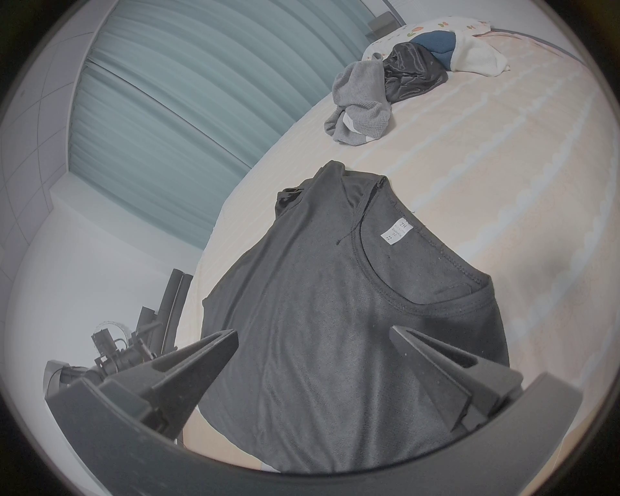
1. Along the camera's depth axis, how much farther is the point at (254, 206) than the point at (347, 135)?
281 mm
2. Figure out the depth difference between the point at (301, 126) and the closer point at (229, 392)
544 mm
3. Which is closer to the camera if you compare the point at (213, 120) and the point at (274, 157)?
the point at (274, 157)
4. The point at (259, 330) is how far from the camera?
247 mm
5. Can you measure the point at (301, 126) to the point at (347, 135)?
621 mm
